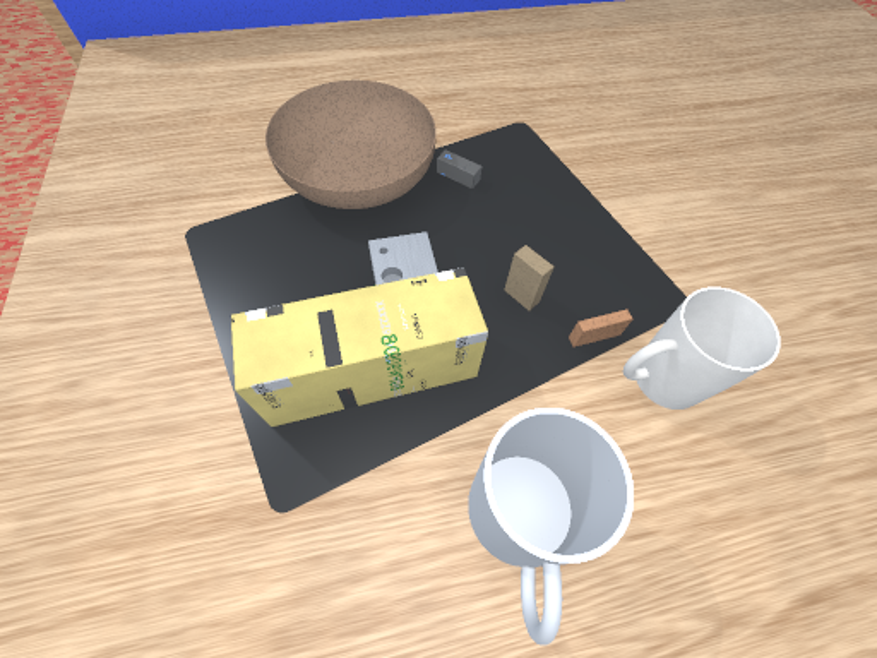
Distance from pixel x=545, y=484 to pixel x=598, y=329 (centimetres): 15.0 cm
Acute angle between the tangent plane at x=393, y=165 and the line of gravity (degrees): 88°
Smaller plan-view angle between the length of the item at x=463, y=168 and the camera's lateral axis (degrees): 32°
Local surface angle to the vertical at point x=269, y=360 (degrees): 90°
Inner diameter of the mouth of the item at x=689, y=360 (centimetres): 7.0 cm
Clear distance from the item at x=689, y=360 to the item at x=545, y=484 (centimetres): 9.3 cm
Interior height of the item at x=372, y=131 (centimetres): 5.6 cm
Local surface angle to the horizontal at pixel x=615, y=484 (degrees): 90°
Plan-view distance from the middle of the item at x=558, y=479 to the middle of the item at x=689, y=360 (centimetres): 19.2 cm
